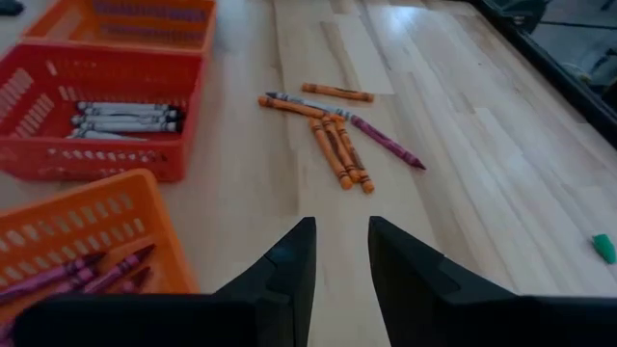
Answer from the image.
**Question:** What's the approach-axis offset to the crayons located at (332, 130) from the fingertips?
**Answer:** 213 mm

